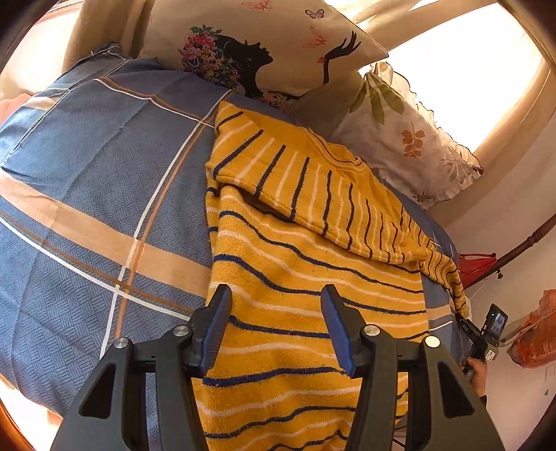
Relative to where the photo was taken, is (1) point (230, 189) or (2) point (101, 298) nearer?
(2) point (101, 298)

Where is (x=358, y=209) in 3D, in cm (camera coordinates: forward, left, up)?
(29.2, -12.0, 3.4)

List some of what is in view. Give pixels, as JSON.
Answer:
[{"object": "blue checked bedspread", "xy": [86, 194]}]

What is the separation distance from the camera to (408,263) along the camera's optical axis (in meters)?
0.33

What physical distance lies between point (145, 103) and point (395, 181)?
0.58 m

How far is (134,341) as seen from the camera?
0.352ft

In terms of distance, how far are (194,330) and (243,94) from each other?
15.35 inches

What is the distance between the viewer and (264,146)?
0.855 ft

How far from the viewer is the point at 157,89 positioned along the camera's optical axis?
227 millimetres

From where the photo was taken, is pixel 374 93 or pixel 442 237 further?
pixel 442 237

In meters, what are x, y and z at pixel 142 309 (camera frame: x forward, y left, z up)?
(0.122, 0.094, -0.054)

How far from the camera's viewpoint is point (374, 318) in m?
0.22

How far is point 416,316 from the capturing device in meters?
0.27

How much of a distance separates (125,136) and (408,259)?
1.434ft

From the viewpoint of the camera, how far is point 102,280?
0.373 ft

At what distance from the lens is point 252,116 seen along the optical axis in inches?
11.44

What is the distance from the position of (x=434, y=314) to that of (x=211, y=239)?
0.43 meters

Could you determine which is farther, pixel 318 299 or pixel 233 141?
pixel 233 141
